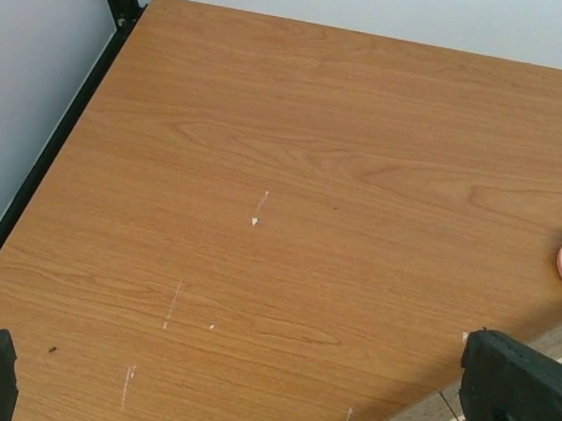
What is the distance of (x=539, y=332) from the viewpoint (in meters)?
0.427

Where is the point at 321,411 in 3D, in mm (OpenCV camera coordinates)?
(30, 156, 387)

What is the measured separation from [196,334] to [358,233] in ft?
0.571

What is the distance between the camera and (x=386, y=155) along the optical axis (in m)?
0.505

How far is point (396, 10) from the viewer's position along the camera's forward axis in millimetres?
553

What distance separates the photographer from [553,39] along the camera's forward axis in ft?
1.773

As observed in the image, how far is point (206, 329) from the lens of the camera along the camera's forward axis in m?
0.412

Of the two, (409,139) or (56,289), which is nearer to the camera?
(56,289)

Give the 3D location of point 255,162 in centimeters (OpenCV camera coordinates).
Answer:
(-2.6, -4.9, 49.4)

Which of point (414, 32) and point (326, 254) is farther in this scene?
point (414, 32)

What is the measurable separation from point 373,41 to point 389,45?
0.019 metres

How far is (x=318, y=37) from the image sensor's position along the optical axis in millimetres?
583

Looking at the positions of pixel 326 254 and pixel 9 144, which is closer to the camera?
pixel 326 254

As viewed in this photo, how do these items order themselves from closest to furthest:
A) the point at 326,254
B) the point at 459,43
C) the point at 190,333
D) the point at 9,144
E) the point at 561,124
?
the point at 190,333
the point at 326,254
the point at 9,144
the point at 561,124
the point at 459,43

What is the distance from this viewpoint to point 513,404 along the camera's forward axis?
83mm

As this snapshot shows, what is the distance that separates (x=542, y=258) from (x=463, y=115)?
167 millimetres

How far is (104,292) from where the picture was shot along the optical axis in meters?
0.421

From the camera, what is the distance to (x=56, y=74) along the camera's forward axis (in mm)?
540

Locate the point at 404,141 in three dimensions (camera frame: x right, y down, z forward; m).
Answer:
(0.127, -0.072, 0.515)

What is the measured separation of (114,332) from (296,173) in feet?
0.744

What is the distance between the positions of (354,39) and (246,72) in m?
0.140

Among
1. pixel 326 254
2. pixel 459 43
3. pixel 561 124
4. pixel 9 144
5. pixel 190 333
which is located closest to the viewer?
pixel 190 333

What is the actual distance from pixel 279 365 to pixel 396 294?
120mm
